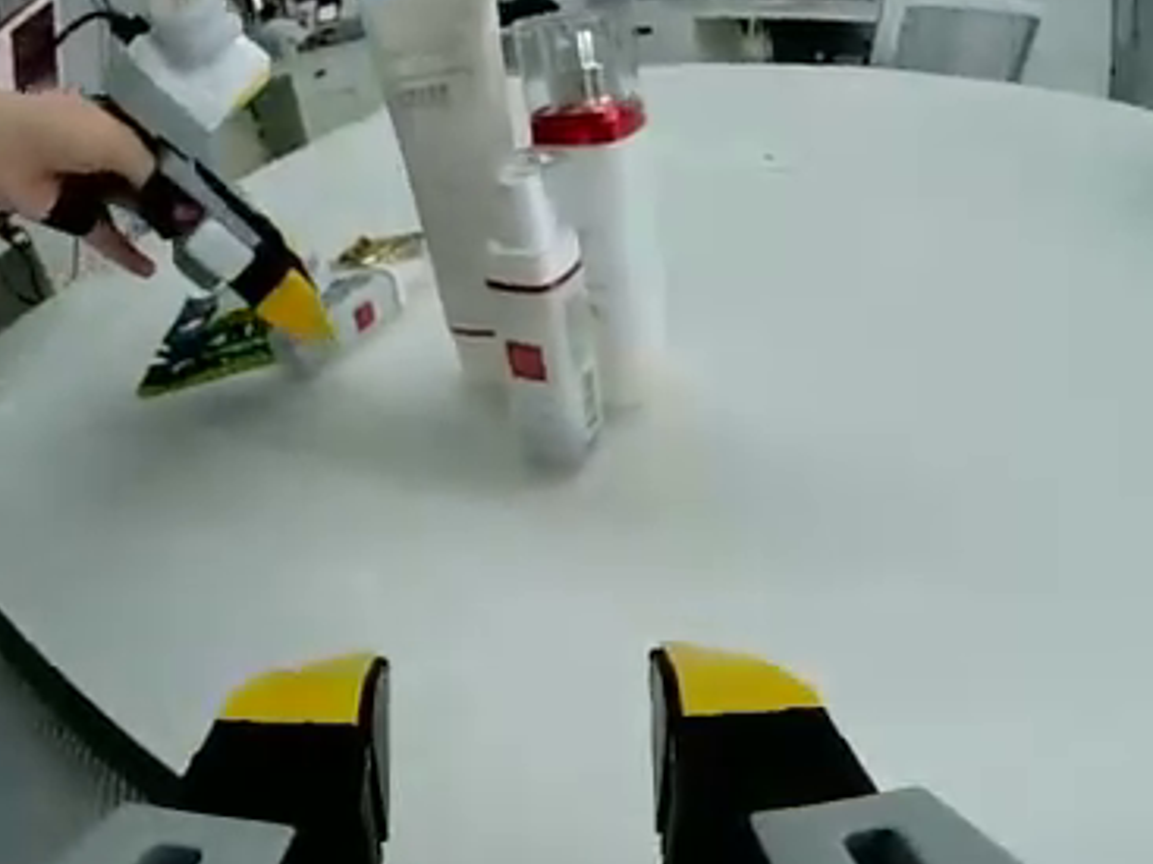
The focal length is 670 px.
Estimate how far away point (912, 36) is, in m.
0.929
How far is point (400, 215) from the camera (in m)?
0.581
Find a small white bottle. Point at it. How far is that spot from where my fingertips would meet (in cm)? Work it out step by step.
Where the fingertips would meet: at (573, 639), depth: about 12.8 cm
Small white bottle: at (538, 293), depth: about 22.1 cm
Forward = object depth - fingertip depth = 22.1 - 12.8 = 9.3 cm
Right of the fingertips: about -0.4 cm
Down from the fingertips: about -8.0 cm
Straight-line distance = sqrt(forward^2 + right^2 + down^2) = sqrt(9.3^2 + (-0.4)^2 + (-8.0)^2) = 12.3 cm
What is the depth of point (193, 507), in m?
0.284
